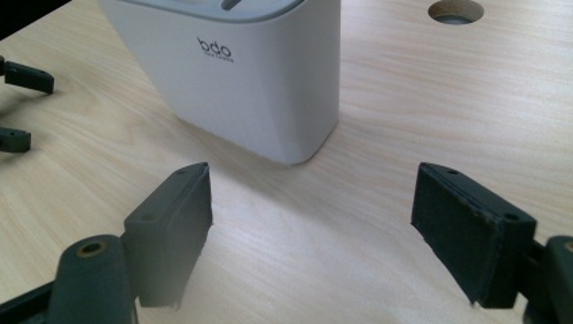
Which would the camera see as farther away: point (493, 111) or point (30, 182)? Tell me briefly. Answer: For point (493, 111) versus point (30, 182), the deeper object is point (30, 182).
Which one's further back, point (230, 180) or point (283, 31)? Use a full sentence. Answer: Of point (230, 180) and point (283, 31), the one sitting further away is point (230, 180).
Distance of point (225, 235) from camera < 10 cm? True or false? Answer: False
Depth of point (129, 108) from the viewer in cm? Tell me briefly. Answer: Point (129, 108) sits 28.2 cm from the camera.
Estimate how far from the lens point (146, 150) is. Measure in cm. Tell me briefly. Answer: The picture puts point (146, 150) at a depth of 24.5 cm.
